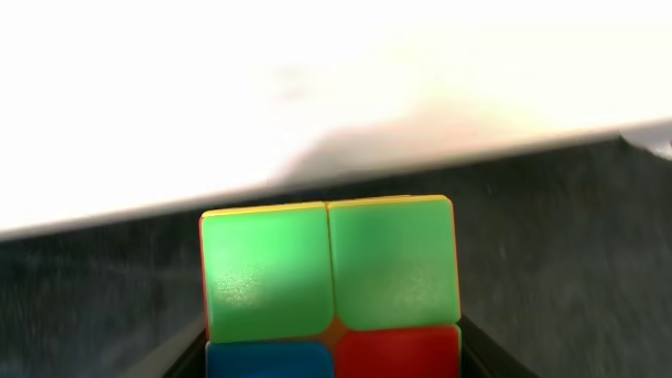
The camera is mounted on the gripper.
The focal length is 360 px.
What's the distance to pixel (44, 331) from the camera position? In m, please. about 0.209 m
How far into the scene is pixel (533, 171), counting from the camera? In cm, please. about 25.2 cm
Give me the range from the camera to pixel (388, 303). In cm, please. about 7.5 cm
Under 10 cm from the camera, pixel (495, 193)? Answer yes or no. no
